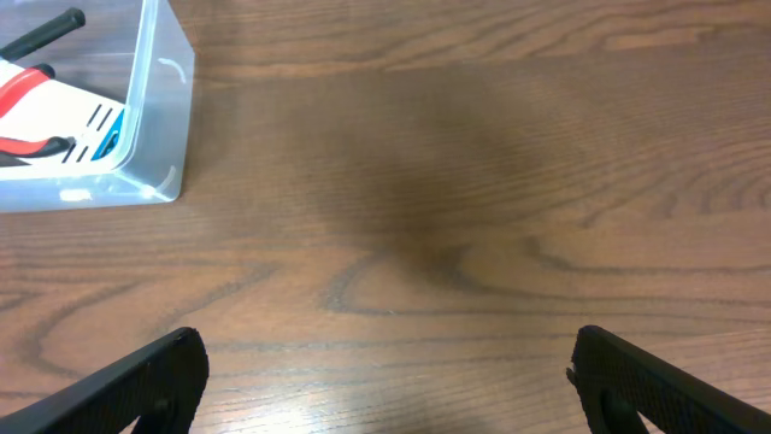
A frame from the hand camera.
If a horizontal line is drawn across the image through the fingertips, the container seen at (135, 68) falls above it.
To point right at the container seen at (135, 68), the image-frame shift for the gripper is up.
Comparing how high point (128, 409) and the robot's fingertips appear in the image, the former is lower.
